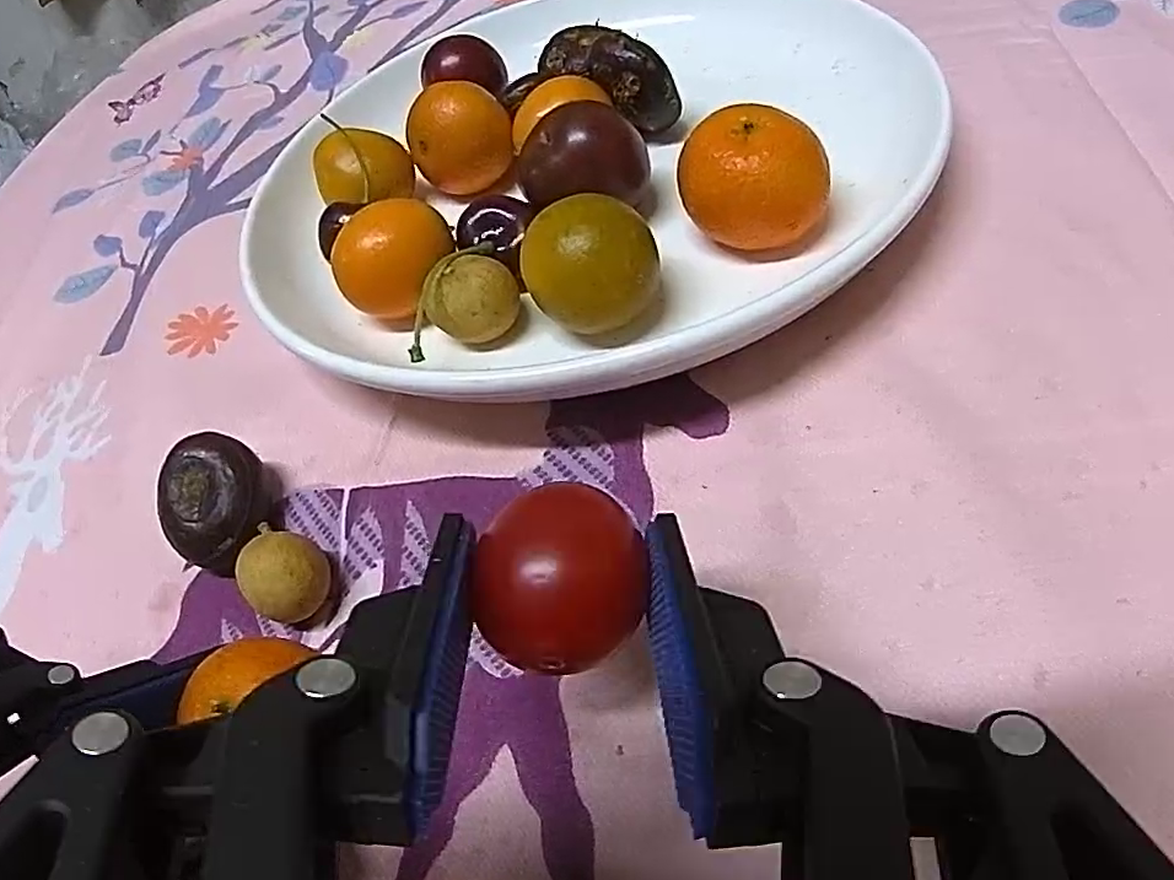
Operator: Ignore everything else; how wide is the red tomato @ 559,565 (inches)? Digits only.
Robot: 1.2
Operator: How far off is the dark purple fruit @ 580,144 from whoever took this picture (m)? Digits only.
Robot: 0.223
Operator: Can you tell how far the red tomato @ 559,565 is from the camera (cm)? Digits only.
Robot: 10.9
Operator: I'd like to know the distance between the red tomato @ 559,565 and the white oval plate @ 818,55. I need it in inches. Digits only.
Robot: 10.1
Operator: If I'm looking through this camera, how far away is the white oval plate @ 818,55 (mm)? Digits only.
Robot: 286
